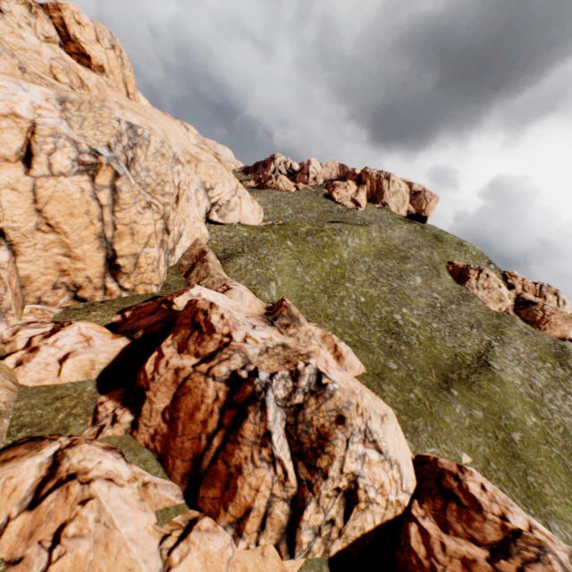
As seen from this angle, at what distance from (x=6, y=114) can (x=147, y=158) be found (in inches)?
353

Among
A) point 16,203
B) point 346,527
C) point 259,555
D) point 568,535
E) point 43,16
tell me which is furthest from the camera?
point 43,16

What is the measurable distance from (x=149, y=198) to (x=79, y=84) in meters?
18.4

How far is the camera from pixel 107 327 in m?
22.2

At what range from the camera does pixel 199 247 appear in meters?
36.3

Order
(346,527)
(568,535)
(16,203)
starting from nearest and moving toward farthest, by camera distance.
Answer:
(346,527), (16,203), (568,535)

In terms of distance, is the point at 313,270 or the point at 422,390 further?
the point at 313,270

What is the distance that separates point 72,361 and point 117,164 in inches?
558

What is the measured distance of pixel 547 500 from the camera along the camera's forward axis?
835 inches

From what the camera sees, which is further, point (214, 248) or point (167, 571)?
point (214, 248)

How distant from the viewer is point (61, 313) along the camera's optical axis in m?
21.8

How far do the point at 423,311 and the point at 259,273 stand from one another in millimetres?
28601

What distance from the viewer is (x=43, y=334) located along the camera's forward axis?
18359 mm

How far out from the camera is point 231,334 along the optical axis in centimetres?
1830

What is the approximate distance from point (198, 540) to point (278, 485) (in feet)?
12.4

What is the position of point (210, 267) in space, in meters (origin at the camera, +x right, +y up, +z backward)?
(-8.48, 2.06, -32.12)

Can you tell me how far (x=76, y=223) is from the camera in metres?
20.6

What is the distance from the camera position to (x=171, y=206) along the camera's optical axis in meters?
27.2

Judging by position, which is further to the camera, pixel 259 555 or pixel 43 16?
pixel 43 16

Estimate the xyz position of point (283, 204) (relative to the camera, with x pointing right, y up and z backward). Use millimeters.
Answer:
(-587, 21499, -75188)

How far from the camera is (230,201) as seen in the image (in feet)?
153

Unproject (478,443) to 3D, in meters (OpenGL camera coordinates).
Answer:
(16.50, -13.51, -24.50)

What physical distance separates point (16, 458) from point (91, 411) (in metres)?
3.93
